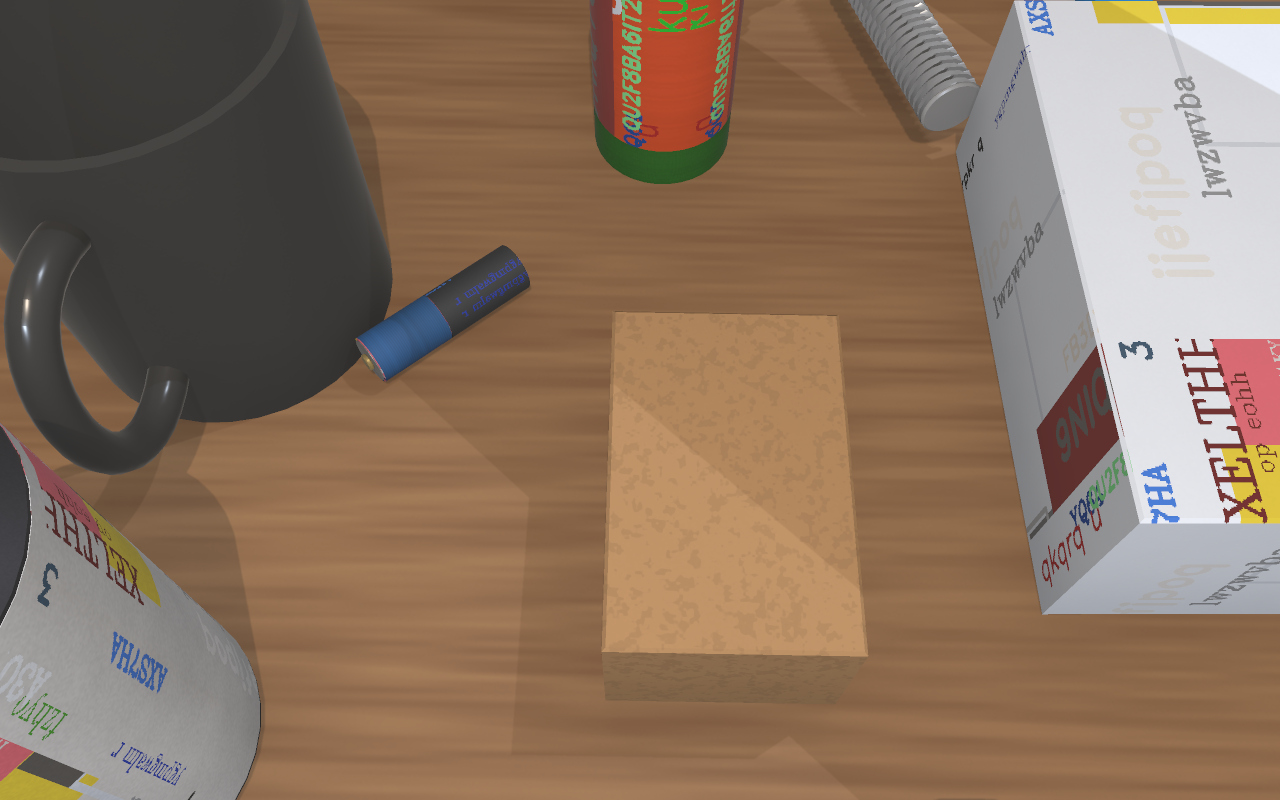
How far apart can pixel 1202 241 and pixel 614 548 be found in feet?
0.506

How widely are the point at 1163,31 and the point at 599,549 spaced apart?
201mm

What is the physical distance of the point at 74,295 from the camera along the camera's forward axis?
0.813 ft

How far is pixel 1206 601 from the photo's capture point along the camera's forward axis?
0.265m

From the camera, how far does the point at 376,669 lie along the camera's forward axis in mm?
266

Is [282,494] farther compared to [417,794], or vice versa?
[282,494]

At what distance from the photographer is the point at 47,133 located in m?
0.283

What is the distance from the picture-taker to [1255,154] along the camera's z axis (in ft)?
0.878

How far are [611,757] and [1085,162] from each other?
0.600 ft

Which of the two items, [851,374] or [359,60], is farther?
[359,60]

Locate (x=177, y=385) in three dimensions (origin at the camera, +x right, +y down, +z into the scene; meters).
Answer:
(-0.115, -0.004, 0.273)

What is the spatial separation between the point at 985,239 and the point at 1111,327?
0.080 meters

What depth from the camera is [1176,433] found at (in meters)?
0.230

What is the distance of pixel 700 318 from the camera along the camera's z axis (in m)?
0.264

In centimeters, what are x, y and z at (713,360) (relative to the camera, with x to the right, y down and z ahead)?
(1.7, -0.9, 25.9)

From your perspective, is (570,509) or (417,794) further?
(570,509)

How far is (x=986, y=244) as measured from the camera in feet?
1.038
